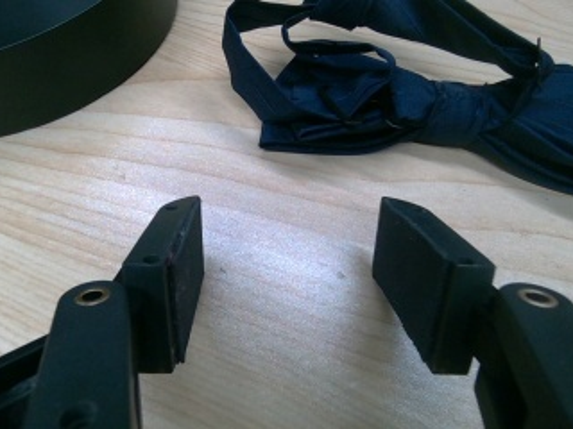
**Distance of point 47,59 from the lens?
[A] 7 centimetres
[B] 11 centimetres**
B

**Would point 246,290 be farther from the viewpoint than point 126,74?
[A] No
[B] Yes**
A

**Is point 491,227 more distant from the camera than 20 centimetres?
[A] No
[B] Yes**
A

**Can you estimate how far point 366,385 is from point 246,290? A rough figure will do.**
4 centimetres.

